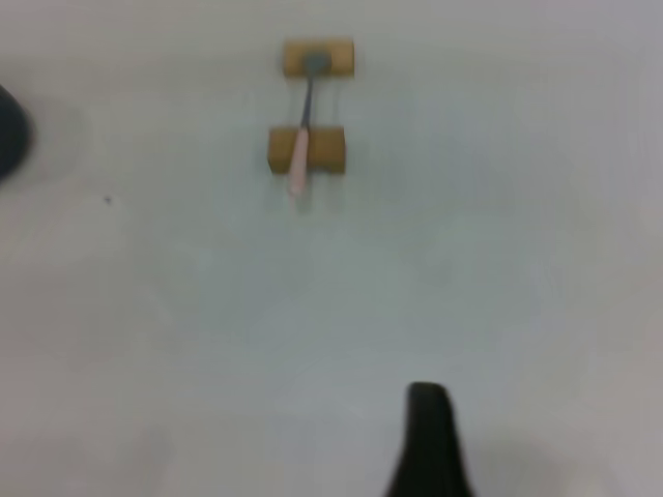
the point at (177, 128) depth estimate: 58 cm.
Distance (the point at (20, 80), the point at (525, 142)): 48 cm.
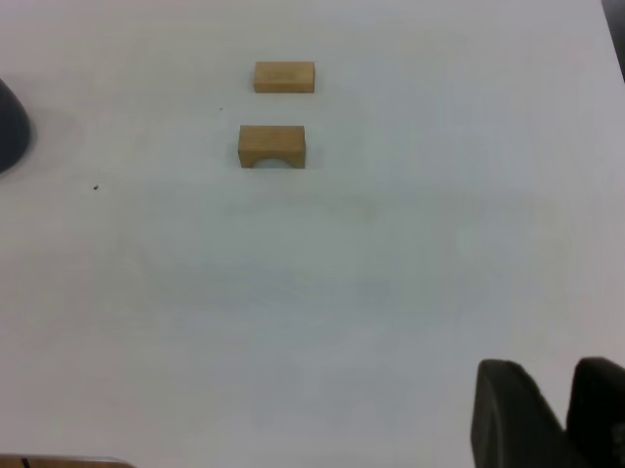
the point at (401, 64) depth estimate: 66 cm.
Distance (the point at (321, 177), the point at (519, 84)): 24 cm.
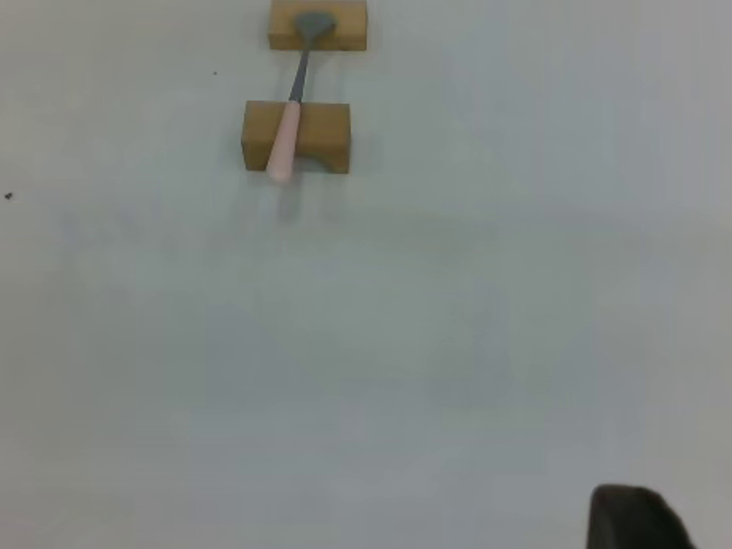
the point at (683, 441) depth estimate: 51 cm.
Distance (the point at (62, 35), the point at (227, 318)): 25 cm.
